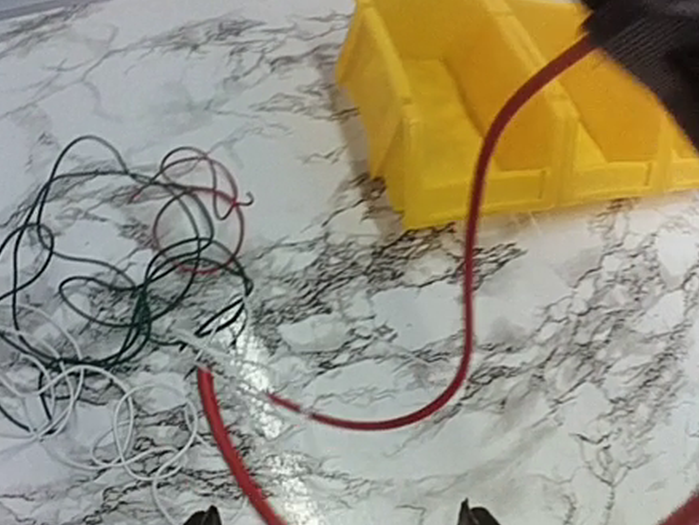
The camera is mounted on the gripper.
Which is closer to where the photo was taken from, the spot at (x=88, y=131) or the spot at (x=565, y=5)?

spot at (x=88, y=131)

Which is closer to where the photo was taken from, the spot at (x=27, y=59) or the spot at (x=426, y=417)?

spot at (x=426, y=417)

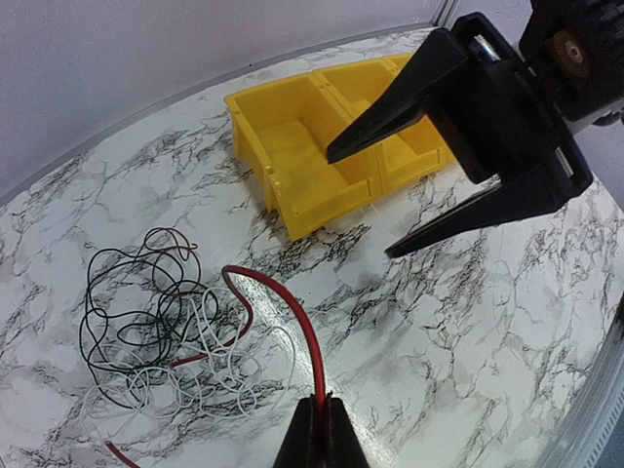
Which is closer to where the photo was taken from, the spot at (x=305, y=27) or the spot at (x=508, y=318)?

spot at (x=508, y=318)

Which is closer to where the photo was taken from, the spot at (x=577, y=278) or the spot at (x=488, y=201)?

spot at (x=488, y=201)

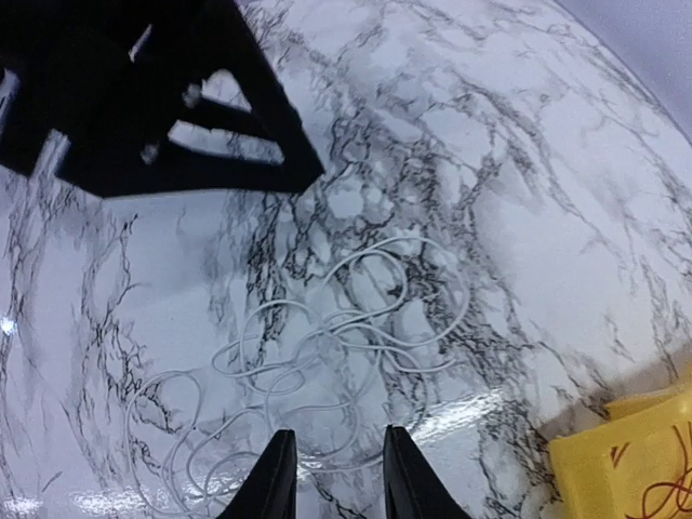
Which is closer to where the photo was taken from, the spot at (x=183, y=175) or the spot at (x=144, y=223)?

spot at (x=183, y=175)

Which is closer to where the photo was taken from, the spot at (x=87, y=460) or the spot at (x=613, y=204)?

spot at (x=87, y=460)

